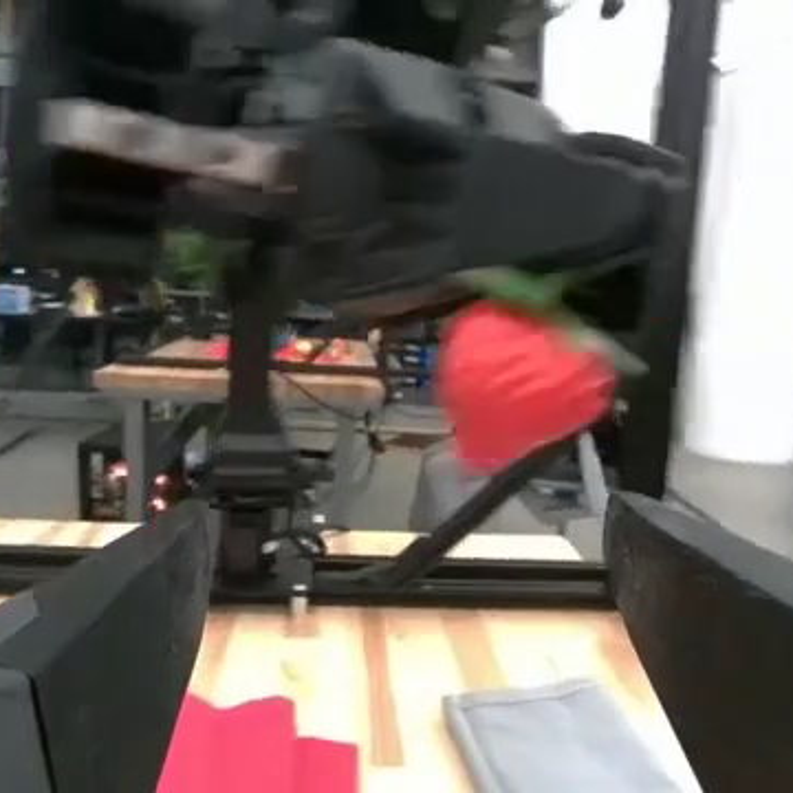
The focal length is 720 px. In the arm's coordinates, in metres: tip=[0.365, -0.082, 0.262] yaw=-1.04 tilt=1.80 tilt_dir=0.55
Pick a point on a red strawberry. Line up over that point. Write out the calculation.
Red strawberry: at (520, 384)
Going straight down, the gripper lands: below the picture
Gap right in the picture ≈ 0.022 m
Gap up in the picture ≈ 0.026 m
Picture right, in the arm's axes = (cos(yaw), sin(yaw)) = (cos(-1.04), sin(-1.04)) = (0.506, -0.862)
Picture up, in the arm's axes = (-sin(yaw), cos(yaw)) = (0.862, 0.506)
Move = gap right × picture right + gap up × picture up = 0.022 × (0.506, -0.862) + 0.026 × (0.862, 0.506) = (0.034, -0.006) m
Goal = tip + move = (0.365, -0.082) + (0.034, -0.006) = (0.399, -0.088) m
Length of the move = √(0.034² + (-0.006)²) = 0.035 m
Lined up before moving (within 0.02 m)? 0.035 ≥ 0.02, so no
